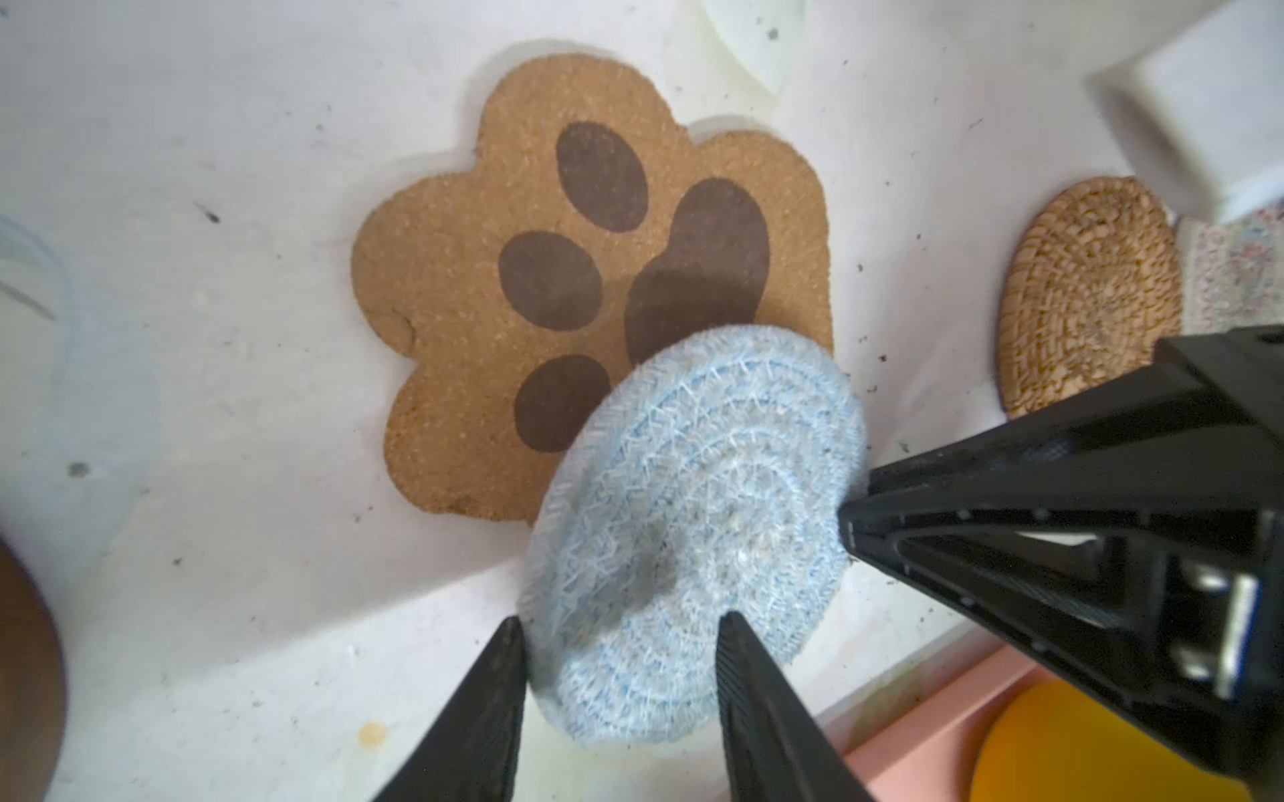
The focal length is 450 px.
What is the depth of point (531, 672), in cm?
8.9
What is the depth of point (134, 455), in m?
0.087
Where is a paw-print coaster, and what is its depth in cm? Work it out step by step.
Position in the image: (590, 278)
Edges: (411, 358), (786, 144)
Apparent span = √((786 - 411)² + (358 - 144)²) = 432 px
Physical span ≈ 10.8 cm
Depth = focal length × physical span / apparent span = 450 × 10.8 / 432 = 11.2 cm
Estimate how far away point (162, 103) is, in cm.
8.3
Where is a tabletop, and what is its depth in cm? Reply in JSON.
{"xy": [208, 590], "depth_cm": 9.2}
